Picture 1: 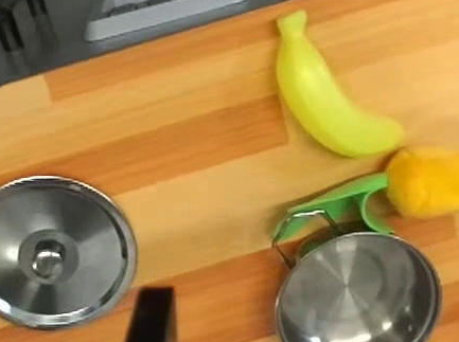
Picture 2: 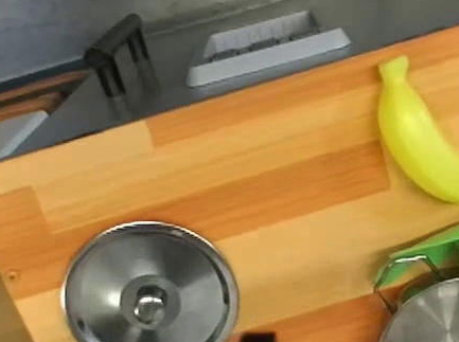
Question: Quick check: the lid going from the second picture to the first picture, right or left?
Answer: Left

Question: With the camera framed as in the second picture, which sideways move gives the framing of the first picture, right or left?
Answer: Right

